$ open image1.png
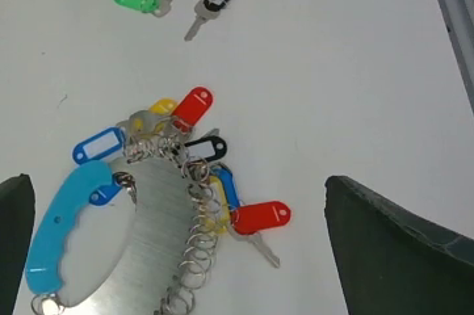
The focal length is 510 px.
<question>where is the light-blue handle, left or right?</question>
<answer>Left.</answer>
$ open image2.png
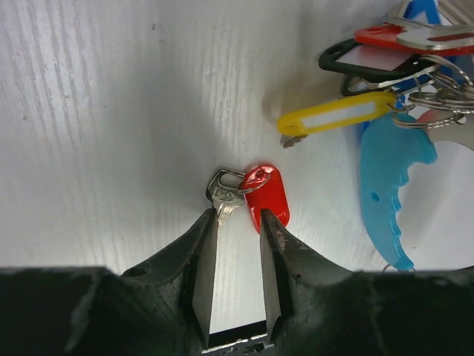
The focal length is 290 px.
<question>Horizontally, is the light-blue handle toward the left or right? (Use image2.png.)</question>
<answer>Right.</answer>
